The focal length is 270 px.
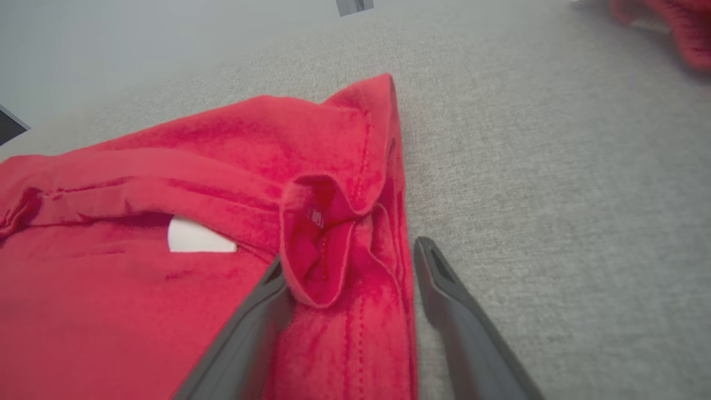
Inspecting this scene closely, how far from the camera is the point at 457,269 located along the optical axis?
8.8 centimetres

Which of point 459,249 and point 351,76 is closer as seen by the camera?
point 459,249

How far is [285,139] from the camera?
12.3cm

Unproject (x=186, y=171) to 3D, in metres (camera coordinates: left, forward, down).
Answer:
(0.070, 0.115, -0.021)

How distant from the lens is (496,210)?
0.094 m

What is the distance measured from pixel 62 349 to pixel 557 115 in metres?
0.217

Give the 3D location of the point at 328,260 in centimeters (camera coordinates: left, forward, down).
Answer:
(0.9, 9.4, 1.3)

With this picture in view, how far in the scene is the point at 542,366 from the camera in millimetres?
70

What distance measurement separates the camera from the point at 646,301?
70 mm

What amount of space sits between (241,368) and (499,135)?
12.0 cm

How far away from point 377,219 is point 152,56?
78.1 centimetres

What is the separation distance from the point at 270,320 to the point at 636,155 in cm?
13.4

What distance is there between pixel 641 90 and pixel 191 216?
0.190 m

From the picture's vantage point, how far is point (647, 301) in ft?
0.230

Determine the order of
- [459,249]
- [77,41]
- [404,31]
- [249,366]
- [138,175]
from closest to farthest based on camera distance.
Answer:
[249,366], [459,249], [138,175], [404,31], [77,41]

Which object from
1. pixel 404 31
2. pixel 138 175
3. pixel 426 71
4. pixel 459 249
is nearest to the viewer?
pixel 459 249

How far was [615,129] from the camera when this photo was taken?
0.326 feet

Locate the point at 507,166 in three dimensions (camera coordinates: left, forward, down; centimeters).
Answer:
(-5.8, 10.3, -2.1)

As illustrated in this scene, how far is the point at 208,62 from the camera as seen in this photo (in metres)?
0.277

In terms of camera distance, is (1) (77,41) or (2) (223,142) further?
(1) (77,41)

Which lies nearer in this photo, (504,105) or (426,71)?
(504,105)

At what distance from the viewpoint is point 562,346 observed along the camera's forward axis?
0.071 m
